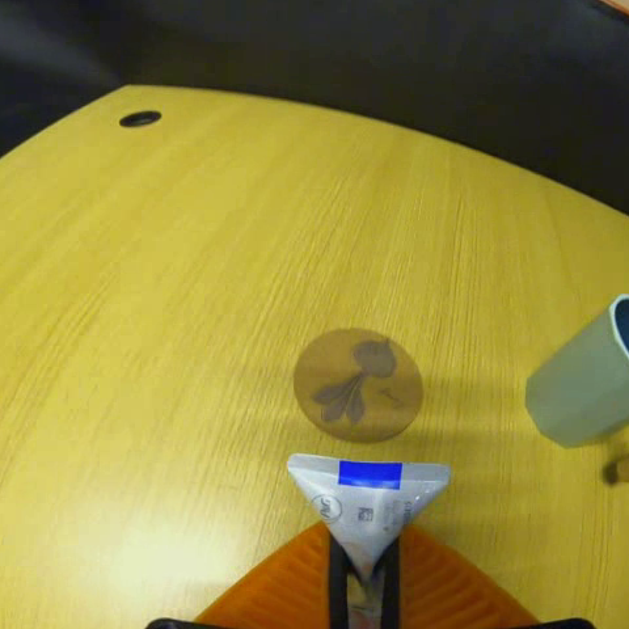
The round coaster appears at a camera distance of 10.3 in.
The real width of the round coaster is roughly 3.1 in.
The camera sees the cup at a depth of 7.6 in.
